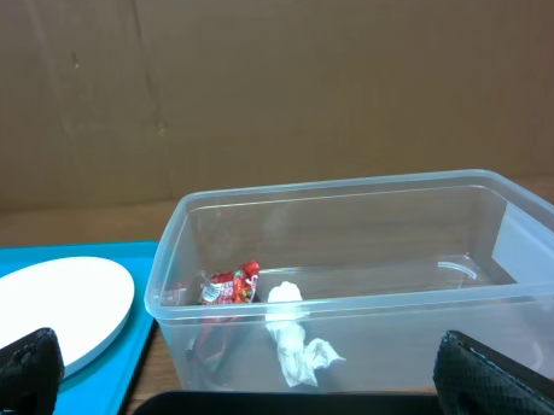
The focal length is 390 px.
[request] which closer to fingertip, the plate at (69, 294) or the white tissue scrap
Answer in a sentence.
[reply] It's the white tissue scrap.
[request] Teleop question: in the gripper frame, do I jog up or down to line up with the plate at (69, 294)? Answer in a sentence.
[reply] It's down.
